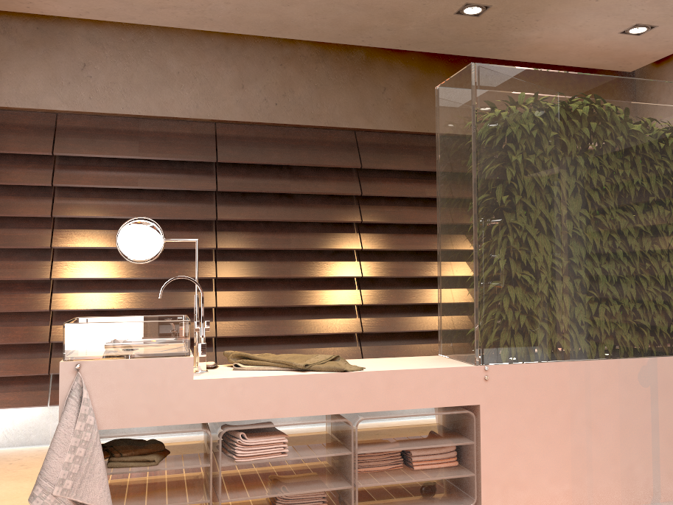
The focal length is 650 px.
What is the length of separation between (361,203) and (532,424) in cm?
231

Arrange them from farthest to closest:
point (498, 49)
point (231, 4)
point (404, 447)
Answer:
1. point (498, 49)
2. point (231, 4)
3. point (404, 447)

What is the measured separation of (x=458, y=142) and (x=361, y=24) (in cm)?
164

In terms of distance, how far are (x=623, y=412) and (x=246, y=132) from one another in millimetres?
2906

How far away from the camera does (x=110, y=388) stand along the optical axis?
2.20m

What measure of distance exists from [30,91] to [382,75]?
231cm

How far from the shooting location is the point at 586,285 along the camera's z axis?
8.80ft

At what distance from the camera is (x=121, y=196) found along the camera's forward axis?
417 cm

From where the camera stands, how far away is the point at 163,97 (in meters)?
4.26

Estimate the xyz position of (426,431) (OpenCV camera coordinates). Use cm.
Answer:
(37, 74, 271)

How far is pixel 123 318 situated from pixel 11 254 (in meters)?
1.87

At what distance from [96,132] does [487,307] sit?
2813 millimetres

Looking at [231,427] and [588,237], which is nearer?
[231,427]

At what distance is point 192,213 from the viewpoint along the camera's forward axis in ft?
13.8

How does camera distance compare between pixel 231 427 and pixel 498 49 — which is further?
pixel 498 49

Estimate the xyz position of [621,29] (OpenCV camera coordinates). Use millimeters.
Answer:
(1792, -1402, 4062)

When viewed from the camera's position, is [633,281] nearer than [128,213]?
Yes

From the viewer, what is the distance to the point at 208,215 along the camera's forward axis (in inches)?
167

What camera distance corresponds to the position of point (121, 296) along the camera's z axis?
4.11 metres

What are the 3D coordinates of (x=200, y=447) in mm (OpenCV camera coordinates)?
(-515, 738, 2491)

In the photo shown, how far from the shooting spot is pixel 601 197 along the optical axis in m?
2.72

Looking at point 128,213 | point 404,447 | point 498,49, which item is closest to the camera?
point 404,447

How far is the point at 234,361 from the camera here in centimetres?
255
